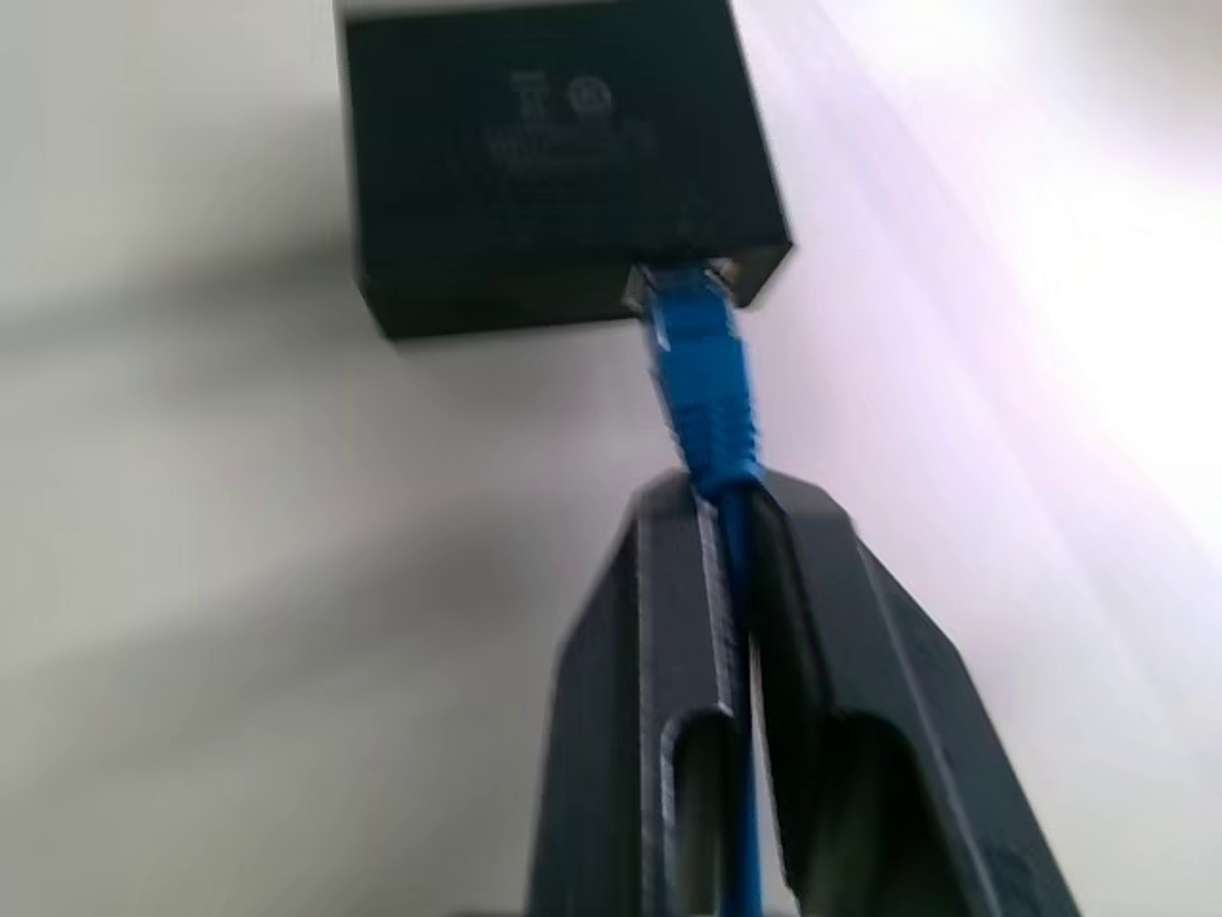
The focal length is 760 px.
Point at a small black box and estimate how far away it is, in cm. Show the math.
Pixel: (541, 151)
Edge pixels: (352, 176), (764, 147)
Apparent size = √((764 - 352)² + (176 - 147)²) = 413 px
Real size ≈ 5.6 cm
Depth = focal length · real size / apparent size = 760 · 5.6 / 413 = 10.3 cm
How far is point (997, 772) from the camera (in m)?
0.059
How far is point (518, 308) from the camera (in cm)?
10.5
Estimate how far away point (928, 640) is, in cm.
6.6
